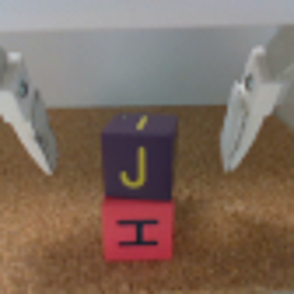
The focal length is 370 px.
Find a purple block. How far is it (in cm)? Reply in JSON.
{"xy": [138, 148], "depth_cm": 17.0}
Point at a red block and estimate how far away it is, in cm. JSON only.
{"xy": [131, 229], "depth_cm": 18.3}
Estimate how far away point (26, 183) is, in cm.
27.1
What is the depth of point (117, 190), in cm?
18.0
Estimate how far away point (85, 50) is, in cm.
42.8
